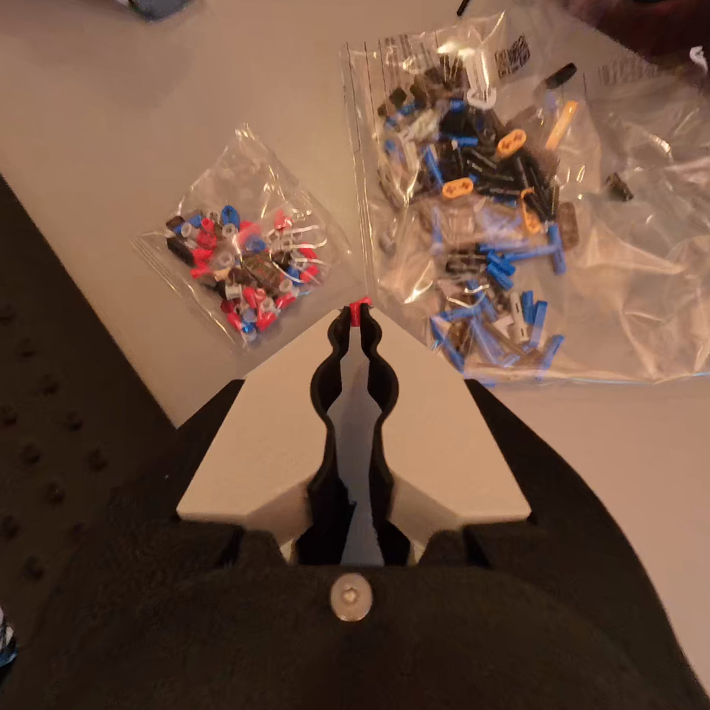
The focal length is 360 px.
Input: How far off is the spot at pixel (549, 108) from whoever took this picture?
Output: 0.18 metres
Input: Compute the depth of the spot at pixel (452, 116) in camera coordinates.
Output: 0.19 metres
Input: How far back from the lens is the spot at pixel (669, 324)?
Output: 0.17 metres
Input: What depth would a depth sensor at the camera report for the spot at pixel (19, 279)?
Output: 0.18 metres
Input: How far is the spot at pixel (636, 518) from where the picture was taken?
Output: 0.16 metres
